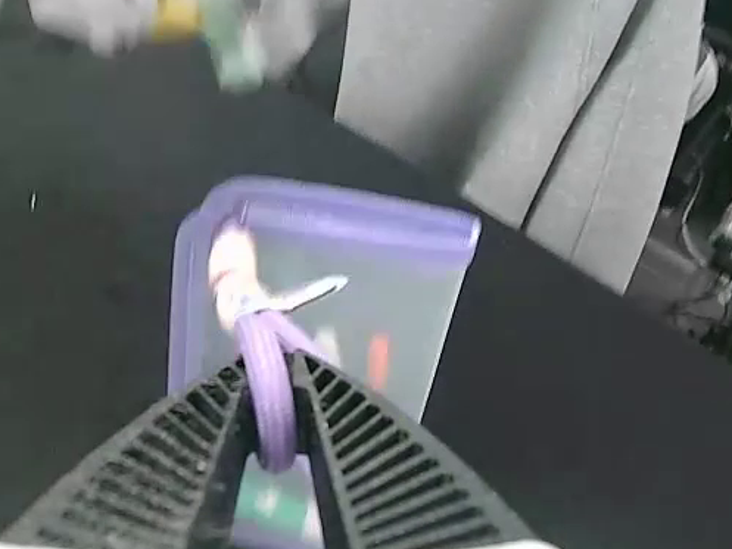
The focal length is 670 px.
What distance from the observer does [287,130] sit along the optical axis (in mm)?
593

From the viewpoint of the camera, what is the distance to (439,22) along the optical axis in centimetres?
63.8

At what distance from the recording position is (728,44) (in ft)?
5.302

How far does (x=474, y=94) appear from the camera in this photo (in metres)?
0.708

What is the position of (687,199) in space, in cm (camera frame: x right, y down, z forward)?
(84.0, -19.9, 181.3)

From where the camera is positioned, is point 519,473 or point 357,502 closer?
point 357,502

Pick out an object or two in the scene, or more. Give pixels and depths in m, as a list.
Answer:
- purple strap (268, 414): 0.121 m

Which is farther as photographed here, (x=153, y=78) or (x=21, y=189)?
(x=153, y=78)

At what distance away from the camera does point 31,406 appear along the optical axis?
1.315 feet

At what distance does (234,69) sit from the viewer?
12.08 inches

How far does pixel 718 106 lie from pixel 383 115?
4.162ft

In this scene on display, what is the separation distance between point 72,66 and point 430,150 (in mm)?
388

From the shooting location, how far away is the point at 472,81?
2.263ft

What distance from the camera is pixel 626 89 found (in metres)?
0.619

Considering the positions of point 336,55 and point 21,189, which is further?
point 336,55

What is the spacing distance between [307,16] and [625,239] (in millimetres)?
415

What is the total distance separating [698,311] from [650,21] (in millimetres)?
1144

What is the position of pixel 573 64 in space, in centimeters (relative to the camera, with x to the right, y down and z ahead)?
(18.7, -19.1, 61.3)
